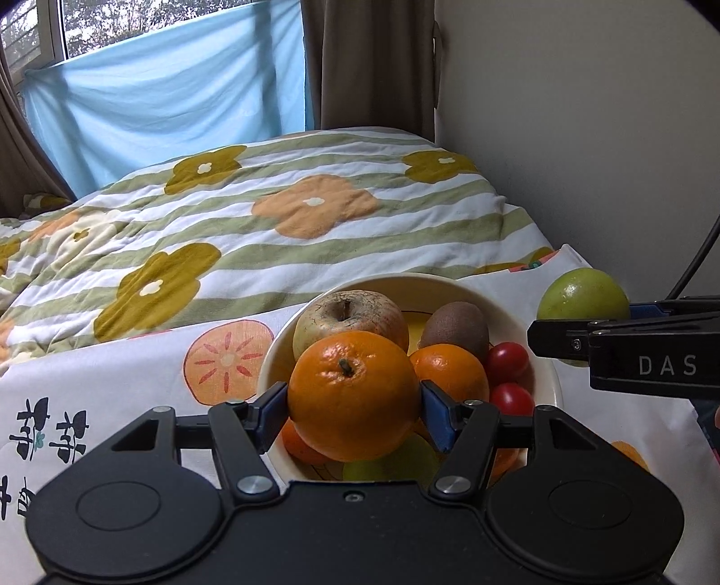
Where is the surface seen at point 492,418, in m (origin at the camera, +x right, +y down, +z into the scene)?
(0.041, 0.032, 0.091)

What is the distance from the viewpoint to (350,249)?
638mm

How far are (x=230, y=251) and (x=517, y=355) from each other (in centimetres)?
56.9

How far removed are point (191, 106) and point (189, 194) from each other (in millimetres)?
615

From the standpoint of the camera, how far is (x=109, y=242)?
2.337ft

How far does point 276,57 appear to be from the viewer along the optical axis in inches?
41.77

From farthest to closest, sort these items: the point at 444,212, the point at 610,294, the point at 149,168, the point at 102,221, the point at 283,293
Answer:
the point at 149,168 > the point at 102,221 > the point at 444,212 > the point at 283,293 > the point at 610,294

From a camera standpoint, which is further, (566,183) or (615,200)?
(566,183)

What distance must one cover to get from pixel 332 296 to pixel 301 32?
1.394 m

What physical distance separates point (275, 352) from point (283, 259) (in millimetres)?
422

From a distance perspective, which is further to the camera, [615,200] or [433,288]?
[615,200]

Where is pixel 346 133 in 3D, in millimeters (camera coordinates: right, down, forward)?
(-26, -602, 1020)

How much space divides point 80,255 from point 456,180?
1021 mm

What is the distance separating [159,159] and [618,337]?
1587mm

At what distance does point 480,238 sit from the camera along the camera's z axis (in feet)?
2.094

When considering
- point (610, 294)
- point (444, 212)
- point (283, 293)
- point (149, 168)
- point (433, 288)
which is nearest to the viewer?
point (610, 294)

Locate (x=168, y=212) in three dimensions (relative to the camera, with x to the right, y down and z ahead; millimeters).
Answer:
(-504, -270, 782)

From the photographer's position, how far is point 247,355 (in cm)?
25.7

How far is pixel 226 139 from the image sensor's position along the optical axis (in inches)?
48.73

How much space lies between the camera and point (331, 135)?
1008mm

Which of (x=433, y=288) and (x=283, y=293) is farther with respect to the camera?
(x=283, y=293)

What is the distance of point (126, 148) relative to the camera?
42.59 inches

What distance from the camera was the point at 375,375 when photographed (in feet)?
0.401
